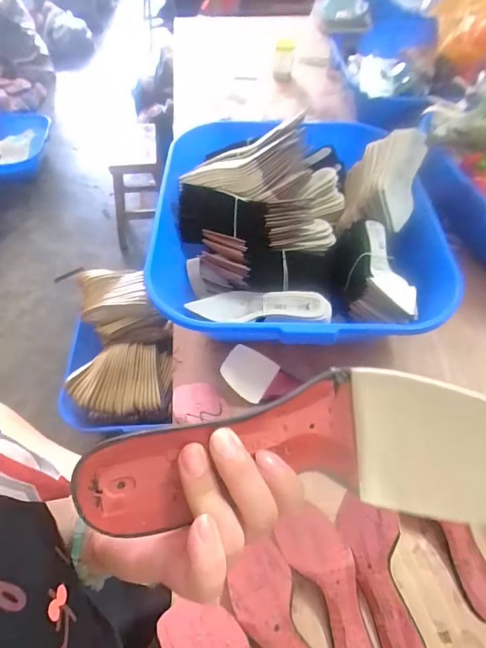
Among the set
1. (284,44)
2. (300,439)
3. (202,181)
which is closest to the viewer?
(300,439)

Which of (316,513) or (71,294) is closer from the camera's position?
(316,513)

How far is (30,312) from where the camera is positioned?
159.5cm

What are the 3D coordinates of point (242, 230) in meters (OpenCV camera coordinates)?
(-0.001, -0.173, 0.713)

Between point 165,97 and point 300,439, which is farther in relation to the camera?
point 165,97

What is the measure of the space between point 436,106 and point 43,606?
114.5 cm

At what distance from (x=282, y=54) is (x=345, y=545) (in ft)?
4.482

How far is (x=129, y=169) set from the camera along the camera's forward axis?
61.55 inches

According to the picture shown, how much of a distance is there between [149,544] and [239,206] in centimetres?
61.1

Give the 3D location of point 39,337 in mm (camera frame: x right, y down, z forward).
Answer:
(-838, 54, 1588)

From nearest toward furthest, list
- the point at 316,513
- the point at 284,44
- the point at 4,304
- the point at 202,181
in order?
the point at 316,513 → the point at 202,181 → the point at 284,44 → the point at 4,304

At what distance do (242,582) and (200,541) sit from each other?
410 mm

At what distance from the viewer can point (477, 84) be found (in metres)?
0.933

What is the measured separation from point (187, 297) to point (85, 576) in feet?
1.674

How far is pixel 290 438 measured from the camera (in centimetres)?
21.5

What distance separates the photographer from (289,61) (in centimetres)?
128.8

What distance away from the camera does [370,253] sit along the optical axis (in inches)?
25.53

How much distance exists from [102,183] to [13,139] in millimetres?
474

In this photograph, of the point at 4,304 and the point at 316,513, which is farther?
the point at 4,304

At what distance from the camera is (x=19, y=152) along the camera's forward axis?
1984mm

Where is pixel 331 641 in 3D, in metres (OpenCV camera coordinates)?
(0.110, 0.392, 0.476)

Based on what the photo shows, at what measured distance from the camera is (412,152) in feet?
2.454

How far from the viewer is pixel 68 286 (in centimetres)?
164.7
